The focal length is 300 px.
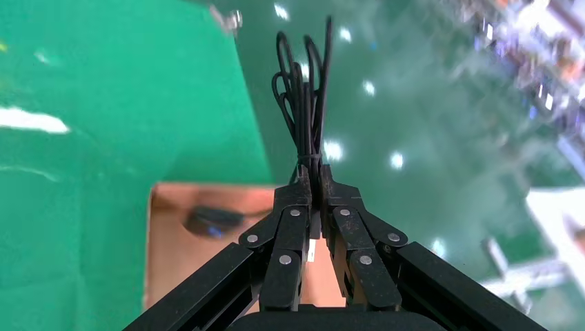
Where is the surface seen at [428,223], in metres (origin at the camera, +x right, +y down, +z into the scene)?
(0.316, 0.129, 0.705)

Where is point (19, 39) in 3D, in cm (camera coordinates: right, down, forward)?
(-38.3, -18.0, 41.6)

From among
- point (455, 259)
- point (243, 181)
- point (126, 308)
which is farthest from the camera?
point (455, 259)

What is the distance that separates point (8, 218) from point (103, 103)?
190 mm

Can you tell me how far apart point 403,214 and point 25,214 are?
64.0 cm

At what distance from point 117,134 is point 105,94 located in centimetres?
7.2

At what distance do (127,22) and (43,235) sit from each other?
1.312 feet

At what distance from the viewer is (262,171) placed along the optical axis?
52.1 cm

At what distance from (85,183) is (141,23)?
13.49 inches

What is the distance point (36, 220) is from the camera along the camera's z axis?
0.323m

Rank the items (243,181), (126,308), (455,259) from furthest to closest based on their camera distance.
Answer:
(455,259) > (243,181) > (126,308)

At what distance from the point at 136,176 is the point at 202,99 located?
0.192 m

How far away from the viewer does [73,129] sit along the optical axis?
39.1 centimetres

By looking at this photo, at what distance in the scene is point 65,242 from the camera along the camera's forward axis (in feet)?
1.070

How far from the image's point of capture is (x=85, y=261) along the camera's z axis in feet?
1.073

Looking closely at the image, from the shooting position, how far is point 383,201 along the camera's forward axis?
662mm

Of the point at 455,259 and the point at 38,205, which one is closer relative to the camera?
the point at 38,205

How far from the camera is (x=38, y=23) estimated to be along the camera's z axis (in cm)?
44.5

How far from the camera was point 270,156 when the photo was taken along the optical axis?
0.547 metres

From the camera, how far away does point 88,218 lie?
34.9 cm

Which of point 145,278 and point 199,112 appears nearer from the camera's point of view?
point 145,278

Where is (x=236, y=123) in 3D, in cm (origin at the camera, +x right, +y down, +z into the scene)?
(-10.5, -8.3, 54.7)

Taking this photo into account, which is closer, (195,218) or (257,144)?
(195,218)
